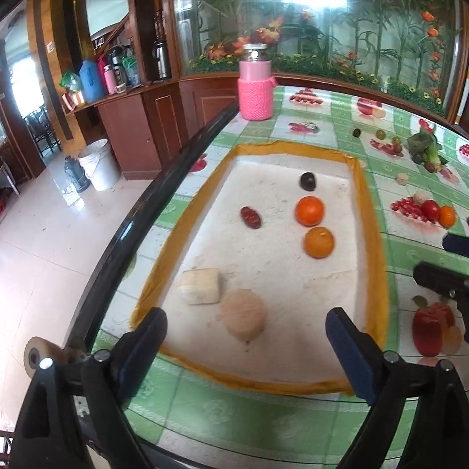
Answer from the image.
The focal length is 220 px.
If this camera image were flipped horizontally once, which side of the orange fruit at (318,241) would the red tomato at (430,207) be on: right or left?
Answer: left
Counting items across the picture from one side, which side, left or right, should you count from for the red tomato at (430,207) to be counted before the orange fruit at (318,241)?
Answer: right
